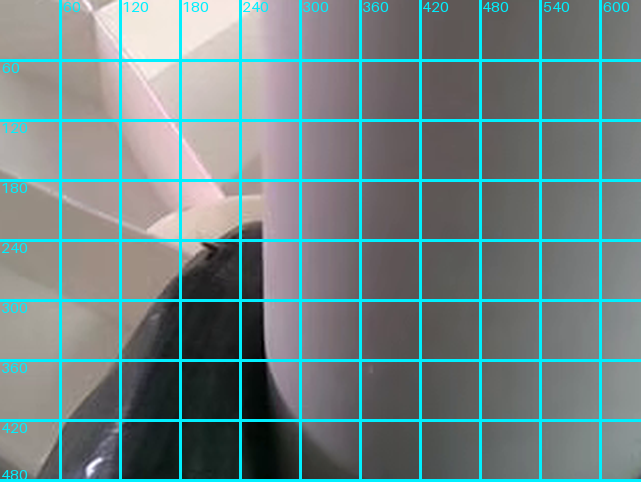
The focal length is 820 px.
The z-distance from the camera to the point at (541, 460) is 5.8 centimeters.
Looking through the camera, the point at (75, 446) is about 6.3 centimeters away.
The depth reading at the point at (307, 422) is 6.4 centimeters.
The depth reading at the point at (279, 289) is 6.2 centimeters.
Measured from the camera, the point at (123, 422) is 6.1 centimeters away.
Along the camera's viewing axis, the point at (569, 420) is 5.6 centimeters out.
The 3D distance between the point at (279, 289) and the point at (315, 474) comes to 1.6 centimeters.
